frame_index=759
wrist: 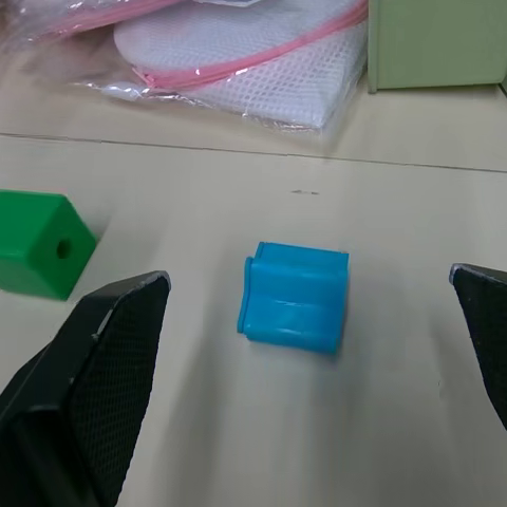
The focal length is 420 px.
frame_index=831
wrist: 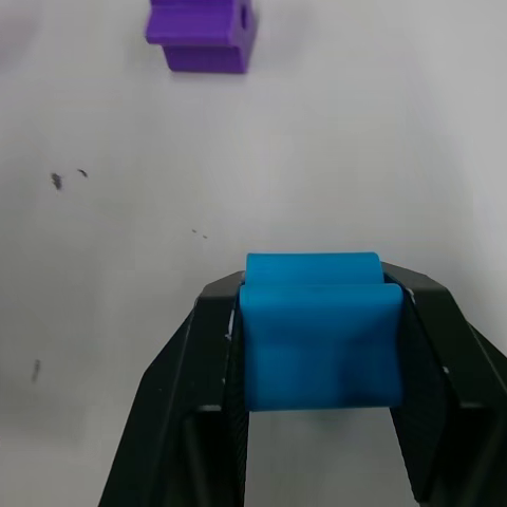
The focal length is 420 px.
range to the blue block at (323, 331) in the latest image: 7.5 centimetres
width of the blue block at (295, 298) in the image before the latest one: 3.2 centimetres
